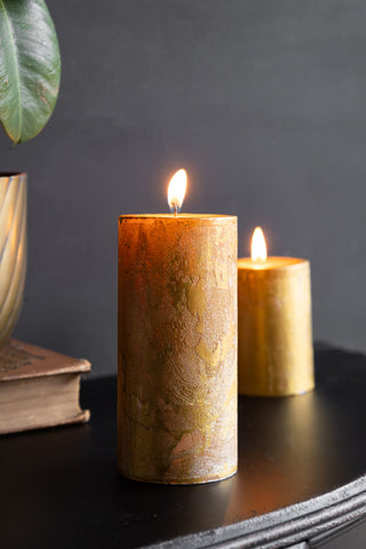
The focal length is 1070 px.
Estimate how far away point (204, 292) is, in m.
0.591
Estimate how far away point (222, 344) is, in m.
0.600
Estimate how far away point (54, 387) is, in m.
0.702
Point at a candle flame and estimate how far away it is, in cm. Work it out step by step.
Pixel: (176, 190)
Edge pixels: (174, 212), (181, 169)
Size in pixels = √((181 − 174)² + (212 − 169)²) = 44 px
True size ≈ 2.5 cm
Depth = focal length × true size / size in pixels = 1070 × 2.5 / 44 = 60.8 cm
